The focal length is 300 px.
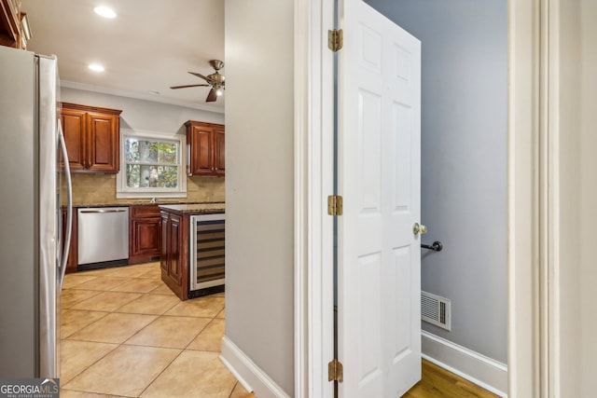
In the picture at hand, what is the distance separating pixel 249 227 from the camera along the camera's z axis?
5.67 feet

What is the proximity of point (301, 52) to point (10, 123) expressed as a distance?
1.21 meters

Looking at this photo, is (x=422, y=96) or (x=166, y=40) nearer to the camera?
(x=422, y=96)

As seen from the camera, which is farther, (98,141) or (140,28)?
(98,141)

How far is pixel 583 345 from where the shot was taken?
1.77 feet

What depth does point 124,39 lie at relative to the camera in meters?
3.22

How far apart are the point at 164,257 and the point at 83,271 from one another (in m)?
1.59

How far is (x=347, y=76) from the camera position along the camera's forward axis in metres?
1.32

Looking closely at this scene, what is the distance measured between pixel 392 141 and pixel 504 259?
36.3 inches

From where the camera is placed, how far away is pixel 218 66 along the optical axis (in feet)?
12.6

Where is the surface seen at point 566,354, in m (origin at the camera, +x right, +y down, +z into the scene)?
(0.50, 0.29, 0.56)

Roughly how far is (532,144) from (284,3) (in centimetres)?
132

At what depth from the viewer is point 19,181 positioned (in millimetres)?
1203

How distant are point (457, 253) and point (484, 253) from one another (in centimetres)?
15

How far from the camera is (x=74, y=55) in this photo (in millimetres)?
3592

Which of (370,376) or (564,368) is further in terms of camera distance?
(370,376)

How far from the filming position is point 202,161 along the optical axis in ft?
17.7

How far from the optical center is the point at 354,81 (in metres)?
1.36

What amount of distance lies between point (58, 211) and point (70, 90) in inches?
169

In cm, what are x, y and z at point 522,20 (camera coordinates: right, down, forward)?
(44, -35, 59)

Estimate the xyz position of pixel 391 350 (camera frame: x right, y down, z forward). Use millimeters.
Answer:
(485, 795, 1565)

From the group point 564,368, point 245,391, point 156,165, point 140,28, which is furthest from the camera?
point 156,165

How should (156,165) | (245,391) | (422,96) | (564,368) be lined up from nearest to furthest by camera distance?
(564,368) → (245,391) → (422,96) → (156,165)
